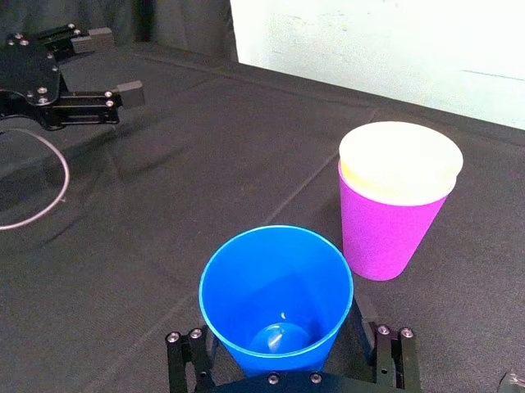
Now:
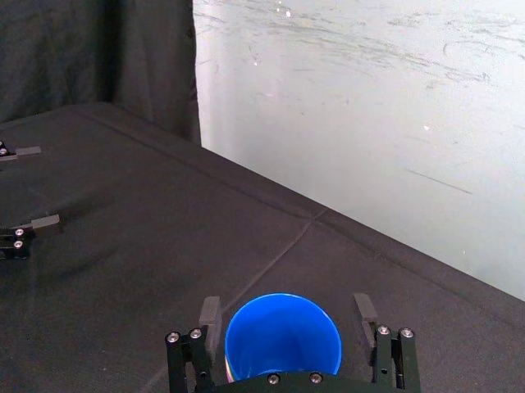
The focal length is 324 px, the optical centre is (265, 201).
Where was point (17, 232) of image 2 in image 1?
[107, 94]
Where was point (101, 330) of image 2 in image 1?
[187, 206]
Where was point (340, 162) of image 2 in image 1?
[389, 77]
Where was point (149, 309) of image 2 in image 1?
[229, 187]
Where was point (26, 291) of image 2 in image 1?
[111, 183]
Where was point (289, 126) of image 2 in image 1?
[330, 47]
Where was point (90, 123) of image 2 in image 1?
[134, 58]
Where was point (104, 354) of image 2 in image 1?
[195, 222]
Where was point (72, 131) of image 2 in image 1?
[119, 66]
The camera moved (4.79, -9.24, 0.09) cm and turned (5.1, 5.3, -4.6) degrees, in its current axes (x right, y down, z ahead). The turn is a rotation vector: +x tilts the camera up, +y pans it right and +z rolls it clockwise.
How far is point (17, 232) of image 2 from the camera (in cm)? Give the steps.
Same point in image 1: (107, 94)
Lens distortion: small
With the camera's turn undone = (107, 94) rotated by (-5.1, -5.3, 4.6) degrees = (81, 107)
Shift in y = 107 - 232 = -125 px
Pixels from centre = 107 - 201 = -94 px
Depth = (focal length × move down - pixels from centre × move ahead) / shift = (324 × (-9.24) - (-94) × 0.09) / (-125) = (-2993.76 - (-8.46)) / (-125) = -2985.3 / (-125) = 23.9 cm
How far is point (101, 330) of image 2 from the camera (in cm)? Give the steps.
Same point in image 1: (187, 206)
Lens distortion: small
With the camera's turn undone = (187, 206) rotated by (-5.1, -5.3, 4.6) degrees = (153, 228)
Shift in y = 228 - 330 = -102 px
Pixels from centre = 228 - 201 = 27 px
Depth = (focal length × move down - pixels from centre × move ahead) / shift = (324 × (-9.24) - 27 × 0.09) / (-102) = (-2993.76 - 2.43) / (-102) = -2996.19 / (-102) = 29.4 cm
